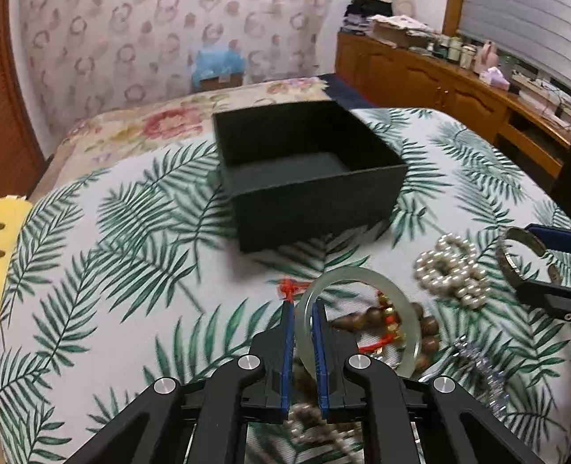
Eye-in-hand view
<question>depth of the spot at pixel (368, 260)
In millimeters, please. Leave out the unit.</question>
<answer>191</answer>
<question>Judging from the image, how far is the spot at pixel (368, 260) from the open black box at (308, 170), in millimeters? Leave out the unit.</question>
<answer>115</answer>
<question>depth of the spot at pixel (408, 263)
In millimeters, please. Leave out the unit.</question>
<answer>189</answer>
